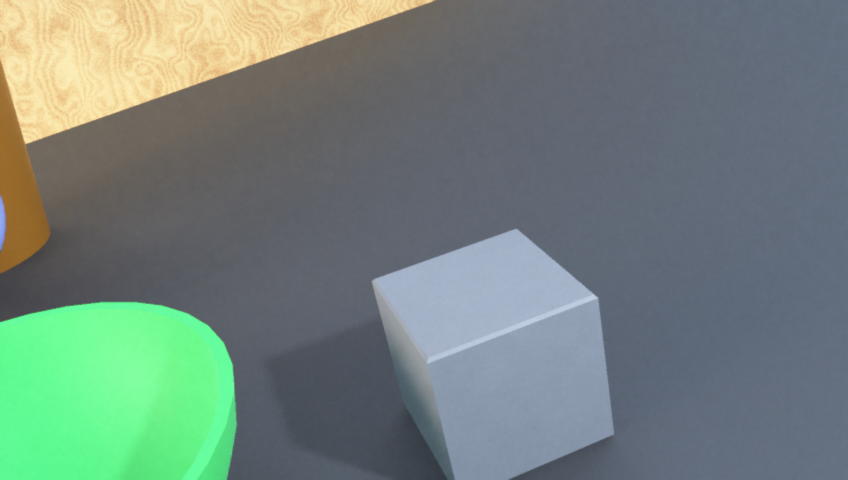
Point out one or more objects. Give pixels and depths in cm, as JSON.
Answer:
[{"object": "block", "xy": [497, 357], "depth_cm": 17.2}]

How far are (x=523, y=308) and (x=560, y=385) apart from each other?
2.0 centimetres

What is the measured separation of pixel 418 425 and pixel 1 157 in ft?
0.748

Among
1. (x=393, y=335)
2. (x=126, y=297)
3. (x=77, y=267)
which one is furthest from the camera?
(x=77, y=267)

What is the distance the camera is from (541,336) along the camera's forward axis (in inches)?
6.84

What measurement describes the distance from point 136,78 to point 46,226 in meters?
0.271

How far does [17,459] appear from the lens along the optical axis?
0.698 ft

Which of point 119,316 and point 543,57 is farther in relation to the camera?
point 543,57

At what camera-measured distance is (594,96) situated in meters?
0.392

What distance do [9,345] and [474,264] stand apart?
0.404 feet

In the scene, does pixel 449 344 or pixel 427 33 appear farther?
pixel 427 33

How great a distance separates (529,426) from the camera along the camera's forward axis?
18.2cm

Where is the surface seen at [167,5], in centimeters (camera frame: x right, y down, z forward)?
(-18.8, -17.2, 60.9)

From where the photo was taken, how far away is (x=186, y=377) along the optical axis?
20.1 cm

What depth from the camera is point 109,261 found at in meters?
0.335

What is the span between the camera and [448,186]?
334mm

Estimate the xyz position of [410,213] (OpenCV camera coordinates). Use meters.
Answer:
(-0.005, -0.010, 0.319)

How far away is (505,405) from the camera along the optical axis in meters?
0.178
